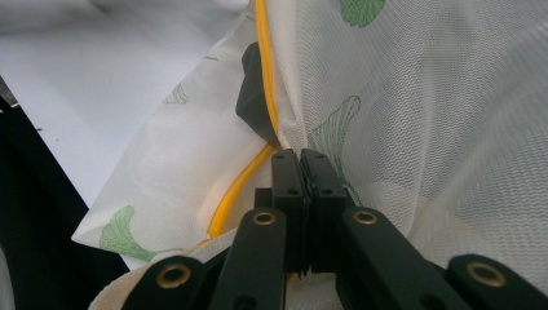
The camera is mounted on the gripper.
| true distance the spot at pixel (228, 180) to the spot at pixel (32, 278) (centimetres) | 15.5 |
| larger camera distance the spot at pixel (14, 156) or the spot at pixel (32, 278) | spot at pixel (14, 156) |
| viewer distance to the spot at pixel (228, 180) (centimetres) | 19.2 |
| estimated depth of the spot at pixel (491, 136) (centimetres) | 9.6 |
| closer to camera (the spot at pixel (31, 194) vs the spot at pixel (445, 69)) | spot at pixel (445, 69) |
